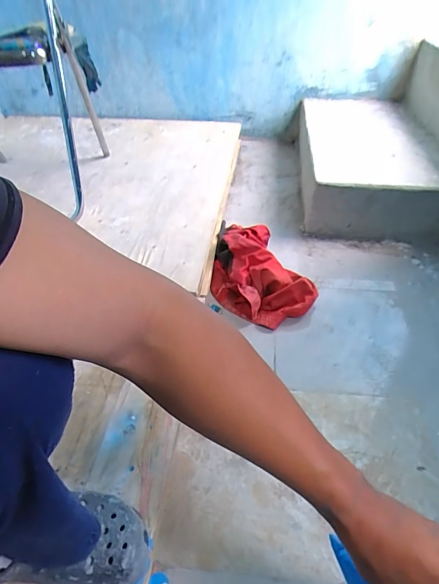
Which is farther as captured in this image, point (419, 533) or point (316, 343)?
point (316, 343)

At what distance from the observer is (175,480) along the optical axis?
66.1cm

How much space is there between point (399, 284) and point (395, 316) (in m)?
0.132

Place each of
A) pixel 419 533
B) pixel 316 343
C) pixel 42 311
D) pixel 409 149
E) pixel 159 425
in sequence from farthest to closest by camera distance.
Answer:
1. pixel 409 149
2. pixel 316 343
3. pixel 159 425
4. pixel 419 533
5. pixel 42 311

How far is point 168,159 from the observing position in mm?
1435

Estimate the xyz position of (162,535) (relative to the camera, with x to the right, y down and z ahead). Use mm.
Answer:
(-92, 389, 600)

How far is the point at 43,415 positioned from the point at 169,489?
19.15 inches

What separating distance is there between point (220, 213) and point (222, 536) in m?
0.916

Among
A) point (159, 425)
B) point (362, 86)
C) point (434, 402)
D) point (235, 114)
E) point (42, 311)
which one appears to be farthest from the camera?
point (235, 114)

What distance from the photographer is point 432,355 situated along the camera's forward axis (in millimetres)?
842

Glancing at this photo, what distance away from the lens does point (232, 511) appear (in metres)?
0.627

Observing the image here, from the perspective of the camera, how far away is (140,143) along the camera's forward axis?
1.541 m

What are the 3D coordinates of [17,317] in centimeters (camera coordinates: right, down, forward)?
(-10.7, 1.4, 19.9)

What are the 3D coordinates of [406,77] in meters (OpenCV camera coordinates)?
(0.719, -0.825, 1.441)

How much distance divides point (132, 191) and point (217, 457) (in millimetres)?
829

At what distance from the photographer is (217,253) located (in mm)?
1040

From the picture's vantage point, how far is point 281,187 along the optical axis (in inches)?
55.16

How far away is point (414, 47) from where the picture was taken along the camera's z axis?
132.0 cm

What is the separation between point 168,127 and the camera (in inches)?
61.74

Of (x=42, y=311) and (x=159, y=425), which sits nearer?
(x=42, y=311)

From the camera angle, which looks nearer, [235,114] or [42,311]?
[42,311]

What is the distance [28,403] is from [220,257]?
2.697ft

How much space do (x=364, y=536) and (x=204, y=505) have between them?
39.9 cm
